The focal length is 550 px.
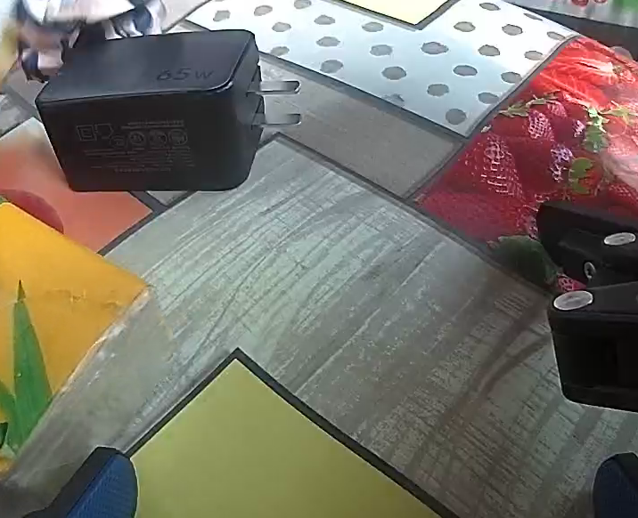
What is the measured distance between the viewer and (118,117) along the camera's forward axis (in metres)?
0.152

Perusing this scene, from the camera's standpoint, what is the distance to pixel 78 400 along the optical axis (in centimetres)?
10.1

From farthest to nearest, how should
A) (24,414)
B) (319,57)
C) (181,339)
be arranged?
(319,57), (181,339), (24,414)

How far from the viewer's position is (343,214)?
16.1 cm

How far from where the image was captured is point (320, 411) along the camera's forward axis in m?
0.122

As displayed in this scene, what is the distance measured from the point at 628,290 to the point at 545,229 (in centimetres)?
5.6

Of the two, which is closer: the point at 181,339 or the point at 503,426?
the point at 503,426

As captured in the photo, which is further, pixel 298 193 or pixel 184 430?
pixel 298 193

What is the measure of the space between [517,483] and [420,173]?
9.9 centimetres

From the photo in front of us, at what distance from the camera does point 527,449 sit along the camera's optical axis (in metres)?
0.111

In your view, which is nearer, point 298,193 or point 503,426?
point 503,426

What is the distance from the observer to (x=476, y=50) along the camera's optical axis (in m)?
0.207

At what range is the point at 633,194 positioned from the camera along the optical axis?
151 mm

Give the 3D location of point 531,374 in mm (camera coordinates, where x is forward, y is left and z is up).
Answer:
(123, -51, -27)

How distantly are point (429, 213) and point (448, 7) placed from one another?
0.128m

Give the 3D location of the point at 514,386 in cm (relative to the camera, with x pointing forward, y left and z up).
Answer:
(12.1, -4.6, -3.0)

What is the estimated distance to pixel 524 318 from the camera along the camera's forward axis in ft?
0.439

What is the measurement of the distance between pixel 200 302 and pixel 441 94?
0.114m

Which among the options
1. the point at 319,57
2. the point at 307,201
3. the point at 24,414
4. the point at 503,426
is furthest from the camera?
the point at 319,57

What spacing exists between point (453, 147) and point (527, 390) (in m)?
0.087

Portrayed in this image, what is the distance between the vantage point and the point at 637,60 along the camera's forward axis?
40.3 cm

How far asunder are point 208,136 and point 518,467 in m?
0.121

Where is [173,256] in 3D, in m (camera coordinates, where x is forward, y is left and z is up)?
(0.156, 0.042, 0.001)
